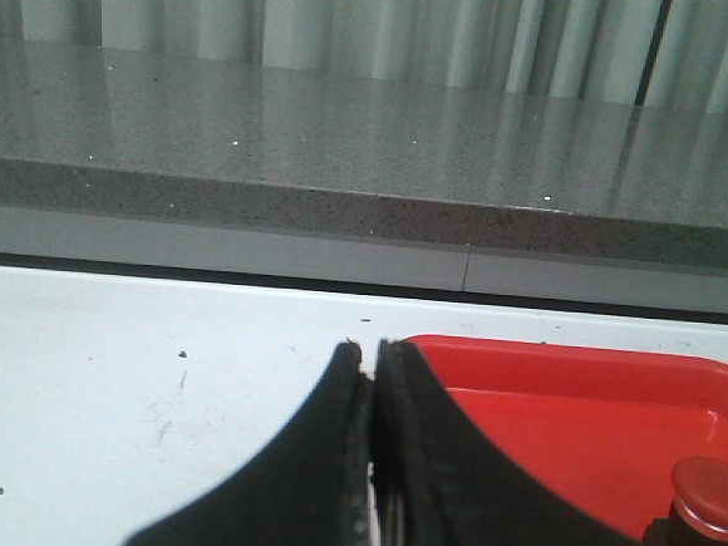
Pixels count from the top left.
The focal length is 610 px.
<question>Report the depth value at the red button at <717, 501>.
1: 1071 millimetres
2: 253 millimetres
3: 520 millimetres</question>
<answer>2</answer>
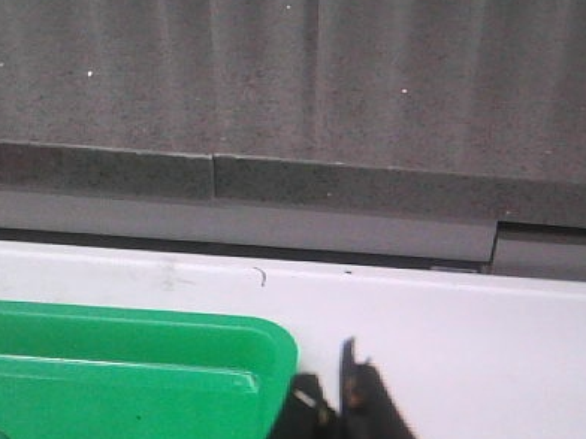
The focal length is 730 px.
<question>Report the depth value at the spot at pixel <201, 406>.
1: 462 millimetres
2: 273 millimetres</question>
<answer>1</answer>
